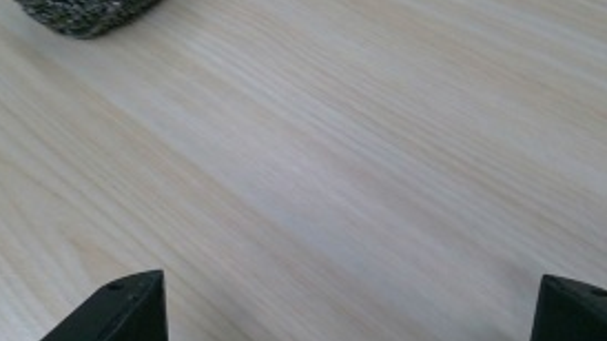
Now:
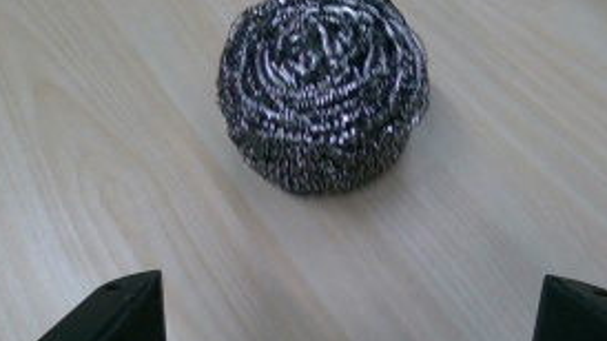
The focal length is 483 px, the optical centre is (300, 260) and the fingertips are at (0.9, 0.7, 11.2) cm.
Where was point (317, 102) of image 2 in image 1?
out of view
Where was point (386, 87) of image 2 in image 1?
out of view
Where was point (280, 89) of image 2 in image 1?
out of view
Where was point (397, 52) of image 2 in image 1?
out of view
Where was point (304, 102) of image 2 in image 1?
out of view
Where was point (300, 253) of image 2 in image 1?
[112, 90]
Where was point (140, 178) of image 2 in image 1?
out of view
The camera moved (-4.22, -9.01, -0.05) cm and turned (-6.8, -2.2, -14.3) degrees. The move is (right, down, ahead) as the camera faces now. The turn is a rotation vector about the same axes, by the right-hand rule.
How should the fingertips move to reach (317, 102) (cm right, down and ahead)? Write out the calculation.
Match in image 1: out of view, so can't triangulate
Depth by eye ≈ 12.5 cm
Right of the camera = (x - centre x) * depth / focal length = (317 - 300) * 12.5 / 483 = 0.4 cm
Down from the camera = (y - centre y) * depth / focal length = (102 - 260) * 12.5 / 483 = -4.1 cm
Offset = (right, down, depth) - fingertips = (0.4, -4.1, 12.5) - (0.9, 0.7, 11.2) = (-0.5, -4.8, 1.3) cm
Between the fingers? no
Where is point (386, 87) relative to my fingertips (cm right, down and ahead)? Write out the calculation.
Match in image 1: out of view, so can't triangulate
Depth by eye ≈ 12.6 cm
Right of the camera = (x - centre x) * depth / focal length = (386 - 300) * 12.6 / 483 = 2.2 cm
Down from the camera = (y - centre y) * depth / focal length = (87 - 260) * 12.6 / 483 = -4.5 cm
Offset = (right, down, depth) - fingertips = (2.2, -4.5, 12.6) - (0.9, 0.7, 11.2) = (1.3, -5.2, 1.4) cm
Between the fingers? no
